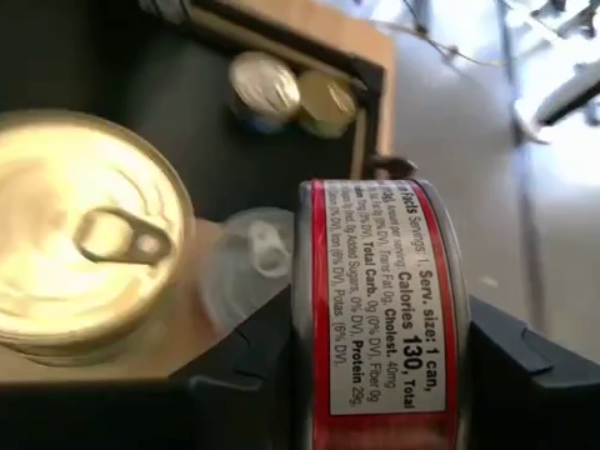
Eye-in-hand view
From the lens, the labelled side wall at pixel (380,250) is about 3.2 inches away.
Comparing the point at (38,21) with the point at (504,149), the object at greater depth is the point at (504,149).
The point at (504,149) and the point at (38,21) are 81.8 inches apart.
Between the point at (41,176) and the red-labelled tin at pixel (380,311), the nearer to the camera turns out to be the red-labelled tin at pixel (380,311).
